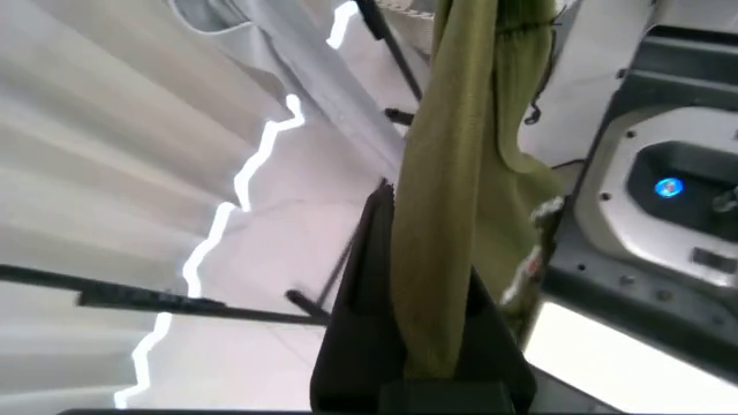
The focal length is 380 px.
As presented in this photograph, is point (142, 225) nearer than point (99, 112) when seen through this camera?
No

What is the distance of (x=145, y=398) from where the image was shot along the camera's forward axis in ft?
4.569

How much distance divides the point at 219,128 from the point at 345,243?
62.3 centimetres

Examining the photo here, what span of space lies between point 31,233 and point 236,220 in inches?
24.41

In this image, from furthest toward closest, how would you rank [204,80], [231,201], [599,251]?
[231,201] > [204,80] > [599,251]

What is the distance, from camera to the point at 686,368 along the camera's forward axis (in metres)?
0.253

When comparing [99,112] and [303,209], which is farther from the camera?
[303,209]

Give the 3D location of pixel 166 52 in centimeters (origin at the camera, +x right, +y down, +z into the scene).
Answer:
(-59.9, -47.0, 111.3)

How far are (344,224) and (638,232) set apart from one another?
102.8 centimetres

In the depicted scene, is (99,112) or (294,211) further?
(294,211)

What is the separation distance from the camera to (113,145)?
1106 mm

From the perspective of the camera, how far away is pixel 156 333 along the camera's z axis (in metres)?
1.466

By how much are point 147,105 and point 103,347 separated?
0.886 m

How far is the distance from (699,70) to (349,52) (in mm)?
1361

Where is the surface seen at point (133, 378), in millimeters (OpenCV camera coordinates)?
(-890, 645, 1417)

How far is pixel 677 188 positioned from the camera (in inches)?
12.12

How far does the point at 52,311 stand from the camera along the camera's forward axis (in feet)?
3.782

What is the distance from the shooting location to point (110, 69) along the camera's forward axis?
1020mm

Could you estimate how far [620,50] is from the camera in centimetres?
108.2

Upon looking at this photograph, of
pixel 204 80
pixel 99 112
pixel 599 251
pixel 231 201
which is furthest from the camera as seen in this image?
pixel 231 201

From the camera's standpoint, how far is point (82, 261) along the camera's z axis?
1.159 meters

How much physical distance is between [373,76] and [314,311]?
35.32 inches

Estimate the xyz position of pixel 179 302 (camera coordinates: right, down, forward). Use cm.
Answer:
(-34.7, 17.3, 69.3)
